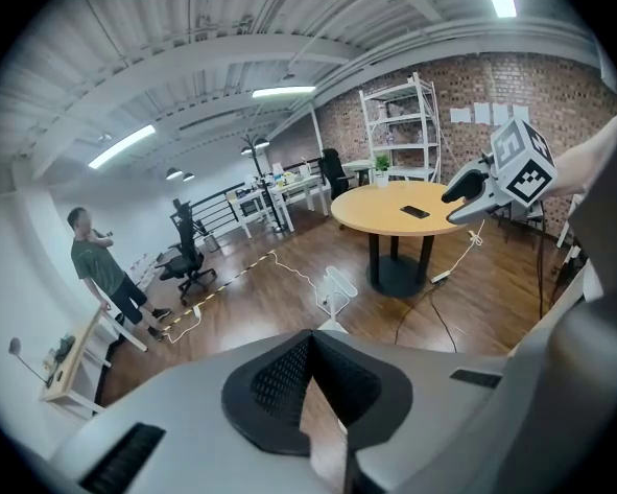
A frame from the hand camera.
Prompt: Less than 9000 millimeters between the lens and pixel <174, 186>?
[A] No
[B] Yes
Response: B

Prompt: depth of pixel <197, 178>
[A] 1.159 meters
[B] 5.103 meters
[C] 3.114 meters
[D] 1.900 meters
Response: B

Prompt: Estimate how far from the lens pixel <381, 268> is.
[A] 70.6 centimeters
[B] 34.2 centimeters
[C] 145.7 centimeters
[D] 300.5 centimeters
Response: C

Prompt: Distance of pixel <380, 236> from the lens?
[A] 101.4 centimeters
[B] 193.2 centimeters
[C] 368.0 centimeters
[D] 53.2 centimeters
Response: B

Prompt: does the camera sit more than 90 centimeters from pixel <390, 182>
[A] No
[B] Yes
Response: B

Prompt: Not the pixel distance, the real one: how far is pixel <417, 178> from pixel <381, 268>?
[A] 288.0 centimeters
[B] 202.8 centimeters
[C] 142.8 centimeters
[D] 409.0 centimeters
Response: B

